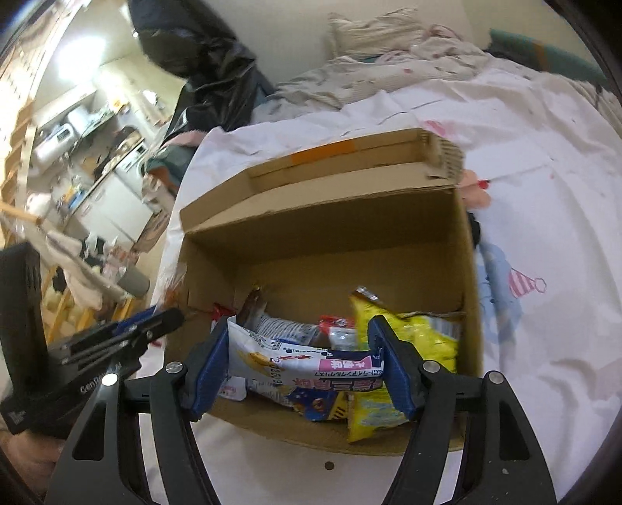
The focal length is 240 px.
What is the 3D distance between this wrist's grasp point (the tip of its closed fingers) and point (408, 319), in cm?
6.4

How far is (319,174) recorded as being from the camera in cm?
34.9

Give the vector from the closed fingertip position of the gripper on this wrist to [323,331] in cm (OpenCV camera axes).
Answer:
(1.6, 2.2, 5.7)

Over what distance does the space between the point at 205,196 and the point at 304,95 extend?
2.399ft

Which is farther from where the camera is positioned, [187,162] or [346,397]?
[187,162]

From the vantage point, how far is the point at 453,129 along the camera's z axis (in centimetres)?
34.0

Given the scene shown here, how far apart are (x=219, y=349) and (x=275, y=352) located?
24mm

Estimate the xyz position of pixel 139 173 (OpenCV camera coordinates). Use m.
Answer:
(-1.882, -0.987, 2.189)

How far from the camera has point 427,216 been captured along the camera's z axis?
183 millimetres

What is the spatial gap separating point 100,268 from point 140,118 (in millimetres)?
1874

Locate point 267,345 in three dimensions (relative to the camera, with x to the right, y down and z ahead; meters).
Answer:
(-0.015, 0.038, 0.100)

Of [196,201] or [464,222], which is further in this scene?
[196,201]

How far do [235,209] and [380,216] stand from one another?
16.3 centimetres

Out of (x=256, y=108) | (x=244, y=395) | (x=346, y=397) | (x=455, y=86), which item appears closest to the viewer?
(x=346, y=397)

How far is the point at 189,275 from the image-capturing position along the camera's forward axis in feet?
0.841

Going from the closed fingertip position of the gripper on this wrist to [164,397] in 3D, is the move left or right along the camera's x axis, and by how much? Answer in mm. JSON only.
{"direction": "left", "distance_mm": 43}

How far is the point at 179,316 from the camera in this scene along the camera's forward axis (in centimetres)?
17.7

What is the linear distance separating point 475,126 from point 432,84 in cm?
32.7

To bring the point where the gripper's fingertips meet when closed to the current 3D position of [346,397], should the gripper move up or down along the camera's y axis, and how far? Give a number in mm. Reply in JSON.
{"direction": "down", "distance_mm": 72}

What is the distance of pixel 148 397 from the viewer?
0.059m

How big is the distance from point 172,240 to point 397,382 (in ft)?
1.630

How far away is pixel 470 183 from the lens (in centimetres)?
28.4

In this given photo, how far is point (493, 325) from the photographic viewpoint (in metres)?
0.181

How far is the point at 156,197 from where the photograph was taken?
838 mm

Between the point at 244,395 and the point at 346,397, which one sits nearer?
the point at 346,397

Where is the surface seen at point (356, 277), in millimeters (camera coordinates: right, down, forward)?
(60, 21, 256)

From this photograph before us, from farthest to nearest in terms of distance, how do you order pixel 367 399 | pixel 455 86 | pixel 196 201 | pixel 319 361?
pixel 455 86
pixel 196 201
pixel 367 399
pixel 319 361
